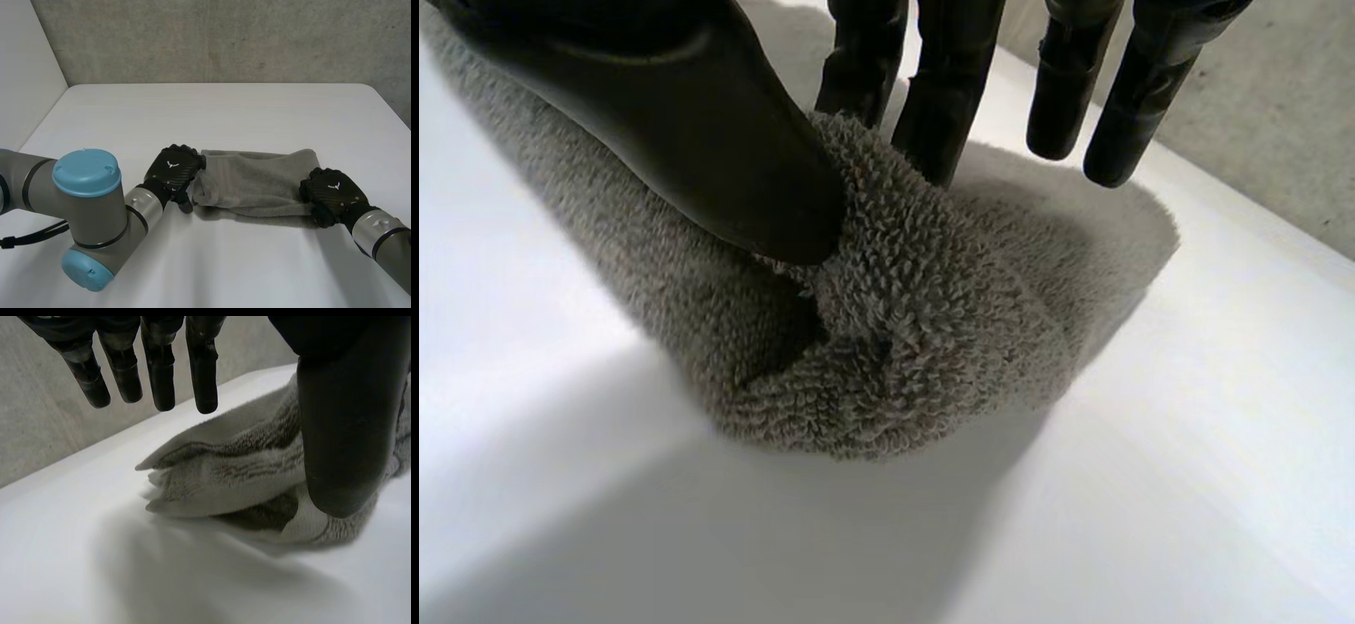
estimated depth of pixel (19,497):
436 millimetres.
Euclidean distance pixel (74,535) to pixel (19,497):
246 millimetres.
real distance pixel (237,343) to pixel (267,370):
153 millimetres.
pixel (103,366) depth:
625 millimetres.
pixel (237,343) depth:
885 millimetres.
